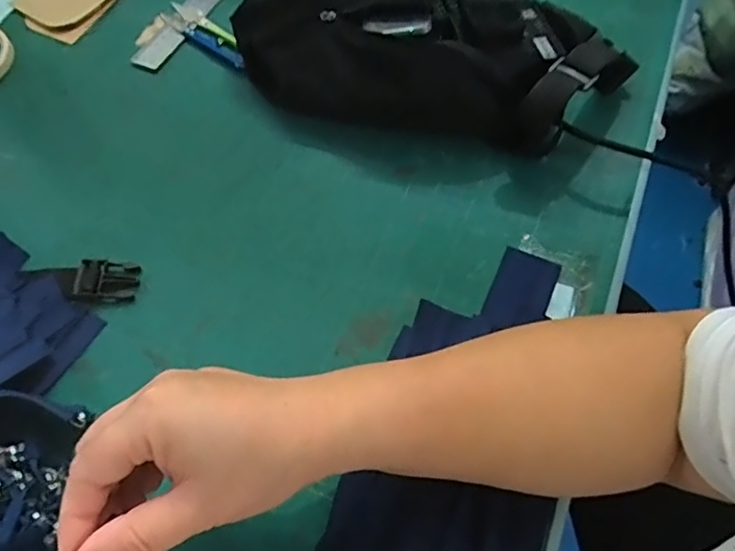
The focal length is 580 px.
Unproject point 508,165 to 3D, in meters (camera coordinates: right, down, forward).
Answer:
(0.107, -0.084, 0.438)

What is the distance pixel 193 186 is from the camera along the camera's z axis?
17.70 inches

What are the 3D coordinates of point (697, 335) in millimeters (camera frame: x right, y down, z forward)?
(167, 31, 292)

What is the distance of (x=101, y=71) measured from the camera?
517mm

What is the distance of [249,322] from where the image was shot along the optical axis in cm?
39.6

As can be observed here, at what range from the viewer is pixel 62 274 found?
408 mm

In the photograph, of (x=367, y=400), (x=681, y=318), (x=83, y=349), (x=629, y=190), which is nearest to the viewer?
(x=367, y=400)

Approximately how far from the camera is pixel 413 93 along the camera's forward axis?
0.43 metres

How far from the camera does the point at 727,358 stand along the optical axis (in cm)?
26.7

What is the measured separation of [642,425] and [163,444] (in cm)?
22.7

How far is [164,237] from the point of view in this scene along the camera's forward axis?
1.409 ft

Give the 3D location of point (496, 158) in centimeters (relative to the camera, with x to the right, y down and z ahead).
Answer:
(9.8, -8.9, 43.9)

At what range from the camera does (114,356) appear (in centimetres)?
38.9

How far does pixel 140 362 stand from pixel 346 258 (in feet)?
0.51

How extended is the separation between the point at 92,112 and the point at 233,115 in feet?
0.41

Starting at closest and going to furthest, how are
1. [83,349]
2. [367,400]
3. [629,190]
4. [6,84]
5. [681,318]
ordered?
[367,400] < [681,318] < [83,349] < [629,190] < [6,84]

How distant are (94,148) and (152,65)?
9.8 cm

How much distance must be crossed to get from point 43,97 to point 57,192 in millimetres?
113

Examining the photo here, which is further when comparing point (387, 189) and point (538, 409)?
point (387, 189)

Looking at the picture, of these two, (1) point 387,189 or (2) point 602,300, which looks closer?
(2) point 602,300

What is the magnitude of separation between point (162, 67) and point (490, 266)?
341 millimetres

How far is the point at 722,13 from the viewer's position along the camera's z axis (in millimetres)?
1153

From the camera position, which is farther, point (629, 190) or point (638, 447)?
point (629, 190)
